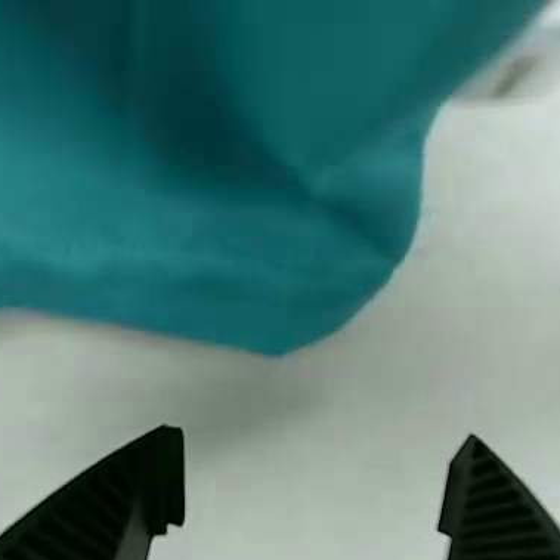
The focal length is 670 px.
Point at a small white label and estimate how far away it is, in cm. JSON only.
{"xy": [528, 67], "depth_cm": 12.1}
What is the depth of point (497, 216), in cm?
13.5
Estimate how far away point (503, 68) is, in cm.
12.1
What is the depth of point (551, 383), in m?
0.156
